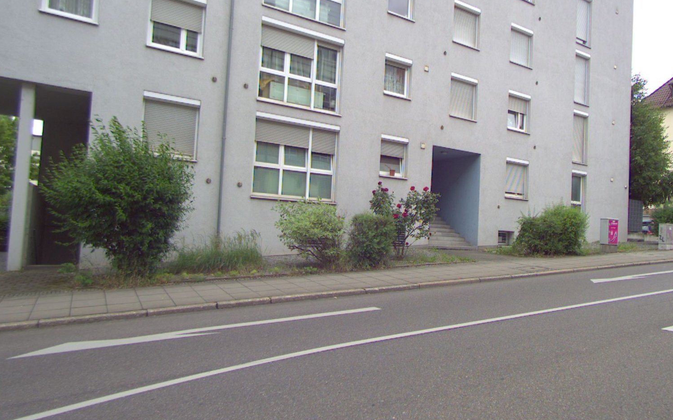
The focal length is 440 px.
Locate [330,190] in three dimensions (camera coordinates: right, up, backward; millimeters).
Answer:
(-186, 628, -14258)

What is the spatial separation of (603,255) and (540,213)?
7.85ft

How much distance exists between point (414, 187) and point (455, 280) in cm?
592

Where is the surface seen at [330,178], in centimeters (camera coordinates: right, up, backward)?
(-17, 98, -1424)

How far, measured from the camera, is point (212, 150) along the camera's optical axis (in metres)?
12.3

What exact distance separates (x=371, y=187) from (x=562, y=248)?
746cm

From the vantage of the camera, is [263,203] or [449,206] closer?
[263,203]

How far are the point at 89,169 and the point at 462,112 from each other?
13.1 metres

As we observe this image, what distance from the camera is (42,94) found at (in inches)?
489

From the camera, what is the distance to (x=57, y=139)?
15.1 meters

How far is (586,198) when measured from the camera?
20747mm

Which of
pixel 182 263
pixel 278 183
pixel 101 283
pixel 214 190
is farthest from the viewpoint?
pixel 278 183

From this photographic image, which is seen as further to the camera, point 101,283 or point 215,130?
point 215,130

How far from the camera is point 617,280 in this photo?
32.5ft

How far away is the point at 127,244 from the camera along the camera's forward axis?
908cm

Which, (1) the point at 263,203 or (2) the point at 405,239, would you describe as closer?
(1) the point at 263,203

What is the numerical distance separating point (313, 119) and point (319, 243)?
4.21 metres

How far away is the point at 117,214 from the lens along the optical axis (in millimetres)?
8503

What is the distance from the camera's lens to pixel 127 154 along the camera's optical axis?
8812 millimetres

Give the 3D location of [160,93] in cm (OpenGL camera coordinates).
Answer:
(-459, 293, -1165)

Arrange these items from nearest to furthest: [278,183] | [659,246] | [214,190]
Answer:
[214,190], [278,183], [659,246]

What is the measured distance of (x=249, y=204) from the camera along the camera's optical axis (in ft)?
42.1

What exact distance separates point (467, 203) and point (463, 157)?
1867 millimetres
